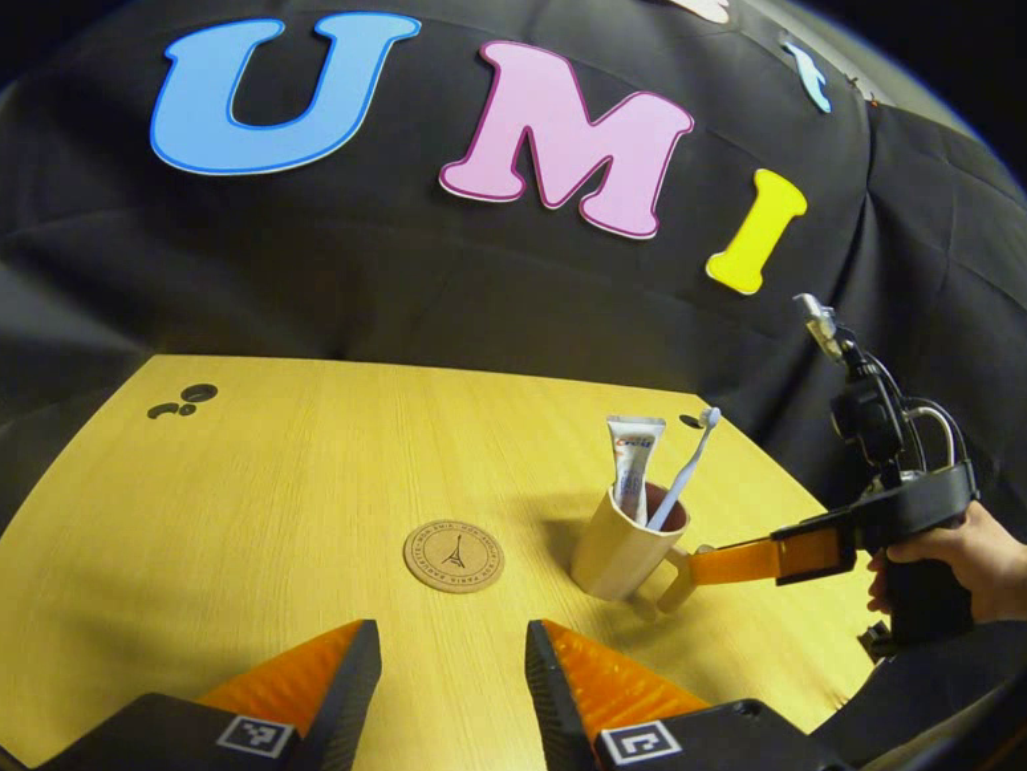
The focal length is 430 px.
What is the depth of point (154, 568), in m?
0.28
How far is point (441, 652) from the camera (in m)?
0.29
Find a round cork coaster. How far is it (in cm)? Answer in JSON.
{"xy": [454, 558], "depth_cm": 37.3}
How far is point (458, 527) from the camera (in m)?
0.41
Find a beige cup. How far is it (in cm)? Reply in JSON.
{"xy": [618, 551], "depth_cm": 33.3}
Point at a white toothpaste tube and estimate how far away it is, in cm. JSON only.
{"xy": [637, 431], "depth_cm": 32.9}
